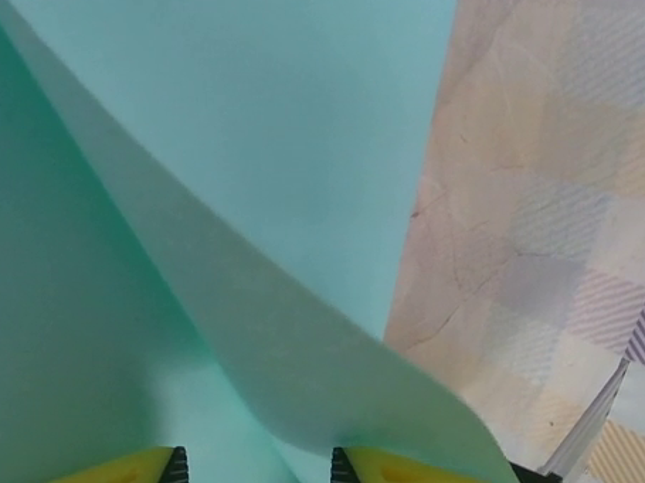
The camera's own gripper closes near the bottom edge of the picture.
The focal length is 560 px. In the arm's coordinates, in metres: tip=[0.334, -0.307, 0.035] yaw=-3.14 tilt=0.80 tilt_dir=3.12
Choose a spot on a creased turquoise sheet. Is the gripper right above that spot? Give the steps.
Creased turquoise sheet: at (264, 67)
Where the gripper would land: (197, 428)
Error right in the image ≈ 0.015 m
Error up in the image ≈ 0.062 m
Image right, in the arm's axes = (cos(yaw), sin(yaw)) = (cos(-3.14), sin(-3.14)) = (-1.000, -0.002)
Image up, in the arm's axes = (-sin(yaw), cos(yaw)) = (0.002, -1.000)
Move = error right × image right + error up × image up = 0.015 × (-1.000, -0.002) + 0.062 × (0.002, -1.000) = (-0.015, -0.062) m
Goal = tip + move = (0.334, -0.307) + (-0.015, -0.062) = (0.319, -0.369) m
Length of the move = √((-0.015)² + (-0.062)²) = 0.064 m
Lined up (within 0.02 m)? 0.064 ≥ 0.02, so no
